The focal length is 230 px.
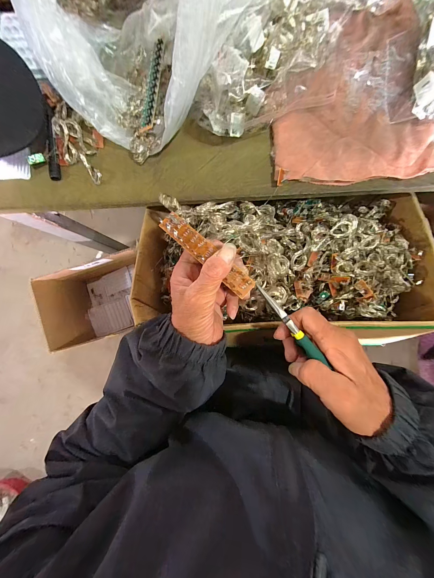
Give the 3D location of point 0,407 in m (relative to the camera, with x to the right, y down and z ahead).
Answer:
(-1.139, 0.621, 1.213)

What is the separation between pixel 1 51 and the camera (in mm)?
309

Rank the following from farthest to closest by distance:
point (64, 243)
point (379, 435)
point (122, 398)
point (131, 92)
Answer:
point (64, 243) > point (131, 92) > point (122, 398) > point (379, 435)

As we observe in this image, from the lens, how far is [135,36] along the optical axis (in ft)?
1.088

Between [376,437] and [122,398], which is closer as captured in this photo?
[376,437]

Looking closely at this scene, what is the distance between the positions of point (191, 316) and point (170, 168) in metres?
0.250

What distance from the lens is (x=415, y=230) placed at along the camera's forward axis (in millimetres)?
357

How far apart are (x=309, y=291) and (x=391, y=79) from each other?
0.303 metres

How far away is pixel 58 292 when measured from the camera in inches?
33.79

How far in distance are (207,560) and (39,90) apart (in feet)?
1.841

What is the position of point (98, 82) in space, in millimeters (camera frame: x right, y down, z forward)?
(-164, -286, 320)

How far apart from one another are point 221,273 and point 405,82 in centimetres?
37.1

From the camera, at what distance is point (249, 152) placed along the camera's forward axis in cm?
33.5

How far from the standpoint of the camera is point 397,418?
0.193 meters

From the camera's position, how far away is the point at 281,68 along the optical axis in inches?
11.00

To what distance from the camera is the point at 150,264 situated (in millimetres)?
377

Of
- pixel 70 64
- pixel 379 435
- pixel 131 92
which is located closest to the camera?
pixel 379 435

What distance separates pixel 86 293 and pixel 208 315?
1000 millimetres

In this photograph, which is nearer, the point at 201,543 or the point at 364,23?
the point at 201,543

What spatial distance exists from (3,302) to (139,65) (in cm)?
141.3

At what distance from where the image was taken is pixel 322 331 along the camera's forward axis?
21.4 cm

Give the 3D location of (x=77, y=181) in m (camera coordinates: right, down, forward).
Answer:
(-0.216, -0.166, 0.357)

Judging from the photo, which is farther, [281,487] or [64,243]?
[64,243]
